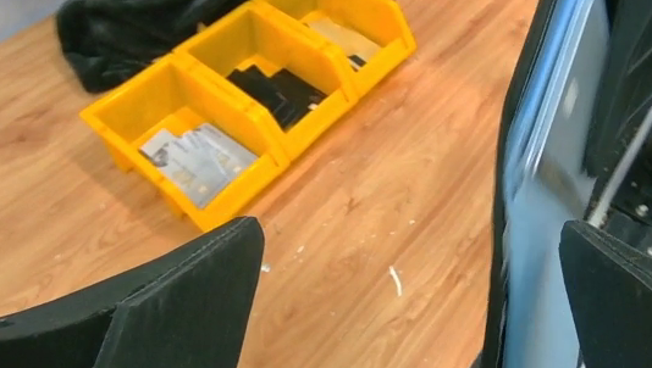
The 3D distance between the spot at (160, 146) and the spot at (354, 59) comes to 0.27 m.
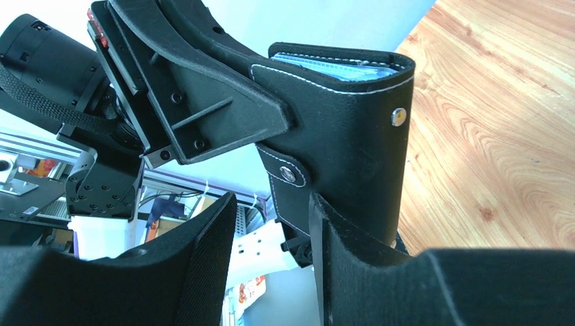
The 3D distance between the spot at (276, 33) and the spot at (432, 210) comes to 0.39 m.
